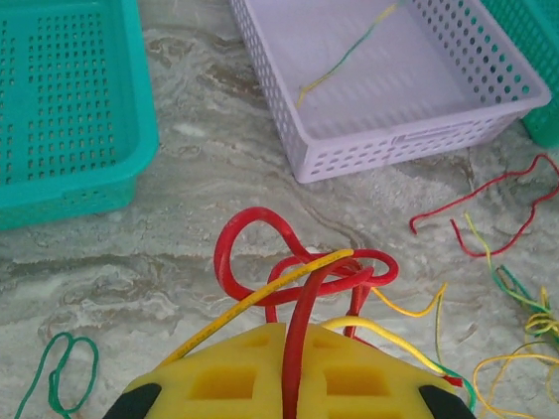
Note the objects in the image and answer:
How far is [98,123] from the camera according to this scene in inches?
15.12

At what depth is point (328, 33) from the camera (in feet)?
1.577

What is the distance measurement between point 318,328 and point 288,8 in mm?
497

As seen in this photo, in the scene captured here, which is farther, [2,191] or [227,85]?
[227,85]

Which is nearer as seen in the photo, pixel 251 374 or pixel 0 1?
pixel 251 374

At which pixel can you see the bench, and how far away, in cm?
(190, 209), 35.9 cm

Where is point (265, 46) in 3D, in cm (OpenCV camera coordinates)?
(-1.3, -14.7, 34.7)

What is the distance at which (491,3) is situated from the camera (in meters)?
0.439

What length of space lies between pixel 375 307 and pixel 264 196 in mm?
142

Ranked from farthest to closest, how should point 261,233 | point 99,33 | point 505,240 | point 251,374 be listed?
point 99,33
point 505,240
point 261,233
point 251,374

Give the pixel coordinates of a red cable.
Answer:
[259, 216]

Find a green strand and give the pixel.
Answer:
(56,378)

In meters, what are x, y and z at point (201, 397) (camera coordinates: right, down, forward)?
(-0.013, 0.032, 0.067)

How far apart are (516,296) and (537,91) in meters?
0.196

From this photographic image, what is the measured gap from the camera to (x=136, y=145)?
264mm

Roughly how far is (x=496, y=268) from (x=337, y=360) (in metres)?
0.351

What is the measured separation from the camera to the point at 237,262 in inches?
13.44

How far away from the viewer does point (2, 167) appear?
353mm

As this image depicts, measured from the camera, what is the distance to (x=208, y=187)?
1.217 feet

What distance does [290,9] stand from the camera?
19.39 inches
